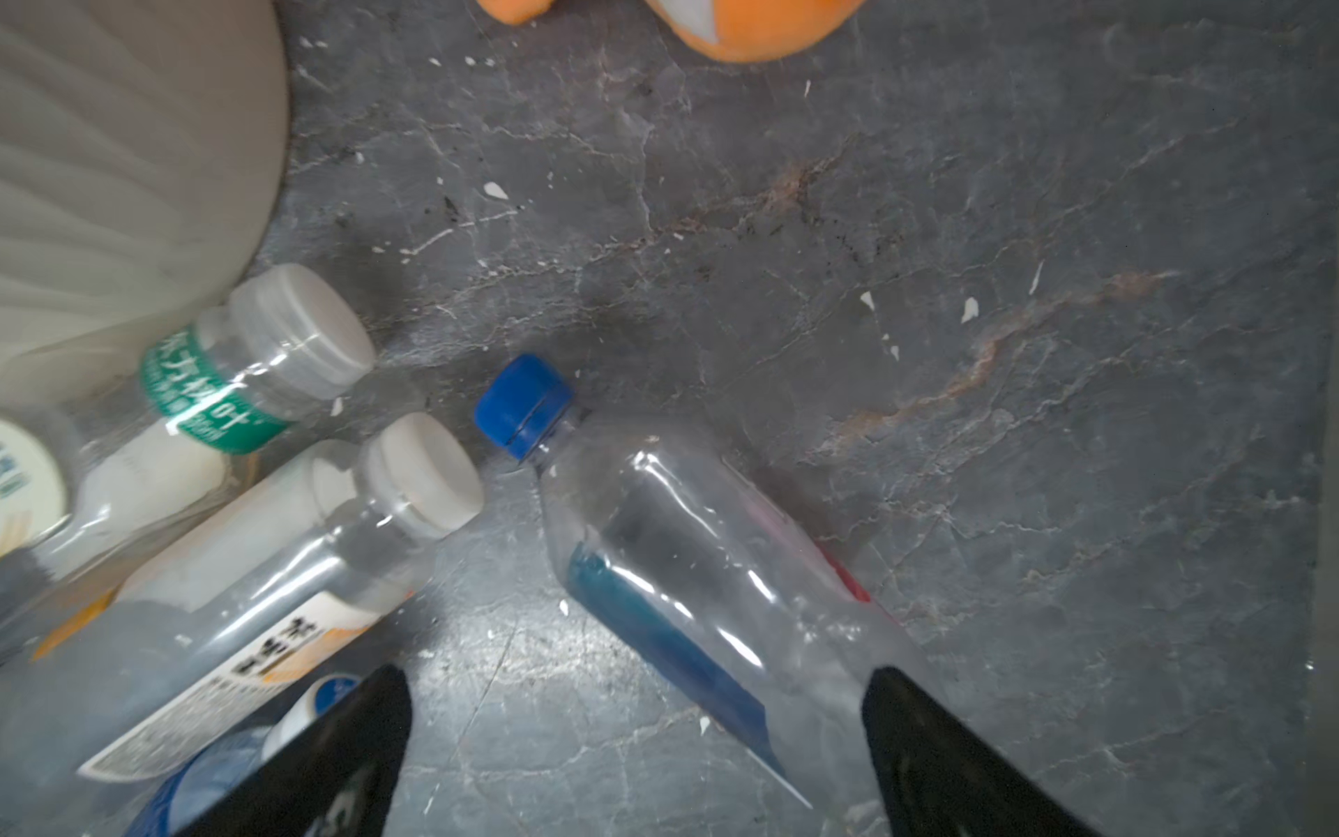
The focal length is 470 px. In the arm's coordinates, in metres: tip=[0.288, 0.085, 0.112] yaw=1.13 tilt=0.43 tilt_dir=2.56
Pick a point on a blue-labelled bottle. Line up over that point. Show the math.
Blue-labelled bottle: pixel (648, 573)
Going straight down, the gripper lands at: (624, 592)
Offset right in the image ≈ 0.008 m
Offset up in the image ≈ 0.005 m
Image right, in the arm's axes = (cos(yaw), sin(yaw)) = (cos(1.13), sin(1.13)) = (0.427, 0.904)
Image up, in the arm's axes = (-sin(yaw), cos(yaw)) = (-0.904, 0.427)
Move = offset right · image right + offset up · image up = 0.008 · (0.427, 0.904) + 0.005 · (-0.904, 0.427) = (-0.001, 0.009) m
Target = tip + move = (0.288, 0.085) + (-0.001, 0.009) = (0.287, 0.094) m
Distance to move = √((-0.001)² + 0.009²) = 0.009 m
Lined up before moving (within 0.02 m)? 0.009 < 0.02, so yes
